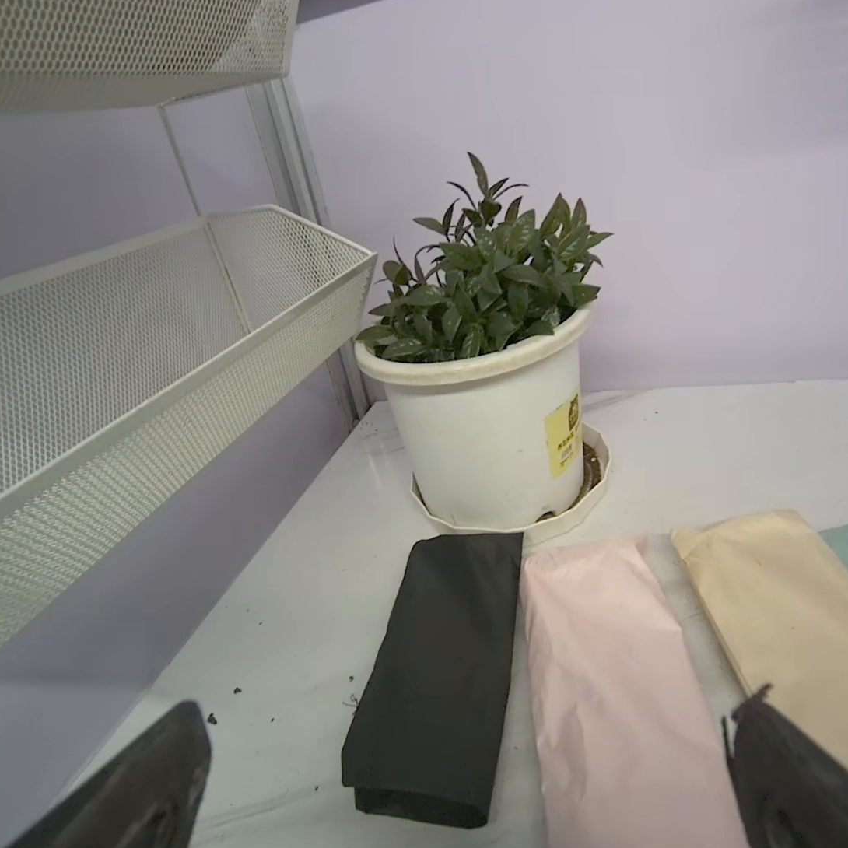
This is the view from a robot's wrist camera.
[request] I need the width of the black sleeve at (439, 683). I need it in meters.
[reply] approximately 0.075 m
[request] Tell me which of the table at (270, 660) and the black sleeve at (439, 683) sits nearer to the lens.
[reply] the black sleeve
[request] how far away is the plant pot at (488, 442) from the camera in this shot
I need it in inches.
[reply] approximately 13.0 in
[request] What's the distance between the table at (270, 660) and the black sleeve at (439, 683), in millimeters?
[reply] approximately 132 mm
